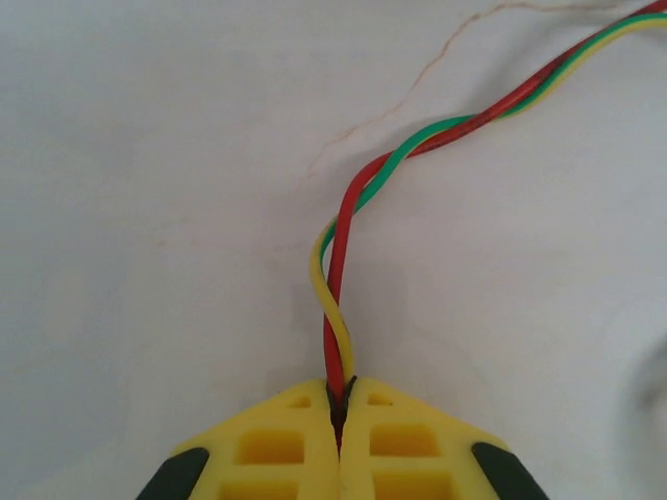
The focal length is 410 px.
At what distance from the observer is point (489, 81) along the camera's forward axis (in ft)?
0.358

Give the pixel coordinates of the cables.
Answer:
(336,314)

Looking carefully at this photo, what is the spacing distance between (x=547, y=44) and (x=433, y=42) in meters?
0.031

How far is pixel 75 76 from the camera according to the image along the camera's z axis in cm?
11.3

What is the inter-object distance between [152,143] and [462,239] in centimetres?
8.6

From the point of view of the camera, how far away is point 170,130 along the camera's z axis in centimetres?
11.0

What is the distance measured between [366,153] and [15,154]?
9.6 cm

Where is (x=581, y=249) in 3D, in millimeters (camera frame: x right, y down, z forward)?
(62, 0, 102)

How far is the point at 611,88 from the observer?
10.8 cm

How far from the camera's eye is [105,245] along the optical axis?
0.107 m

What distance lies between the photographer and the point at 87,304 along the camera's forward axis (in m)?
0.105

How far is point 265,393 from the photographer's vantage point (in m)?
0.100

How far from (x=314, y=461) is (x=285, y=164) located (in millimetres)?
73

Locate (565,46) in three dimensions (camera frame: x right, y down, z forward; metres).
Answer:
(0.063, -0.055, 0.110)

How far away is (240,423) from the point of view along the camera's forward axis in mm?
72
